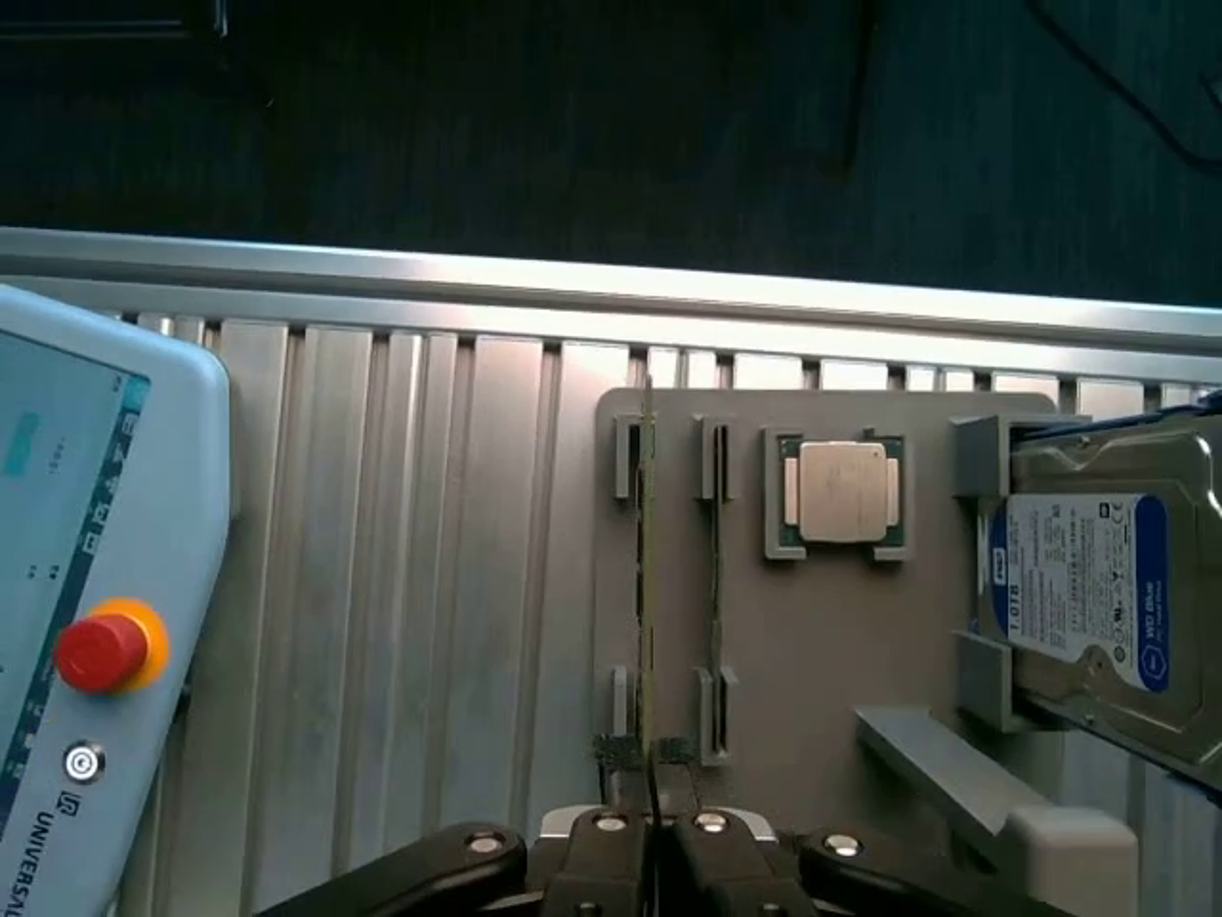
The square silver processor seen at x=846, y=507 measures 4 cm across.
